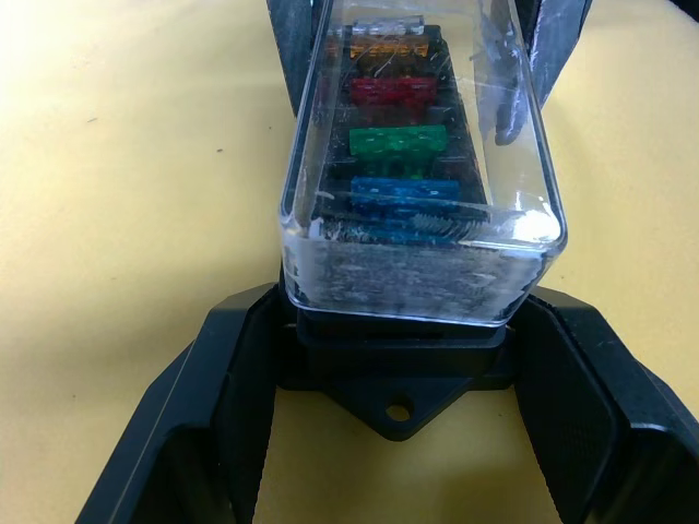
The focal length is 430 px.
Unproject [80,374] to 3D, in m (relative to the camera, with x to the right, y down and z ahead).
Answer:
(-0.062, 0.027, 0.098)

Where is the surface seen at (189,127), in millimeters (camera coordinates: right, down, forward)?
(-57, -46, 153)

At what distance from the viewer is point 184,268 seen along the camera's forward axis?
11.5cm

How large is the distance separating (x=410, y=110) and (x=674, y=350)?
3.02 inches

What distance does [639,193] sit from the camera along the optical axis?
12.0cm

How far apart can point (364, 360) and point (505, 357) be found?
0.027 m

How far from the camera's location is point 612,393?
5.8 centimetres

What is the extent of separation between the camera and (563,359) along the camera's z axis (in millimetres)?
67

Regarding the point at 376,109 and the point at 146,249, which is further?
the point at 146,249

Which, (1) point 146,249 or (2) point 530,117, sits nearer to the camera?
(2) point 530,117

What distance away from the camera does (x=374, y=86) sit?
0.085 meters

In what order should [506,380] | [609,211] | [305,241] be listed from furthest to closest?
1. [609,211]
2. [506,380]
3. [305,241]

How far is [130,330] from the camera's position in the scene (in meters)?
0.105

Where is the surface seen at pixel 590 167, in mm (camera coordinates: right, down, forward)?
(72, -27, 128)

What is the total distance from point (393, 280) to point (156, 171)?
106 mm

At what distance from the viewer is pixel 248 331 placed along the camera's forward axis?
0.227 ft

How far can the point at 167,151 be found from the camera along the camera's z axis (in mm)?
146

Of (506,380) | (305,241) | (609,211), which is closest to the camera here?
(305,241)

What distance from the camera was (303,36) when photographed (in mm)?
93

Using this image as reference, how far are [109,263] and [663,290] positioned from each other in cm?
14.1

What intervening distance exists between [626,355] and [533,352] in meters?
0.016

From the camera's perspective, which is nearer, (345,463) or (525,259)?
(525,259)

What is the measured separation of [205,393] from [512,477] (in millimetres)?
60
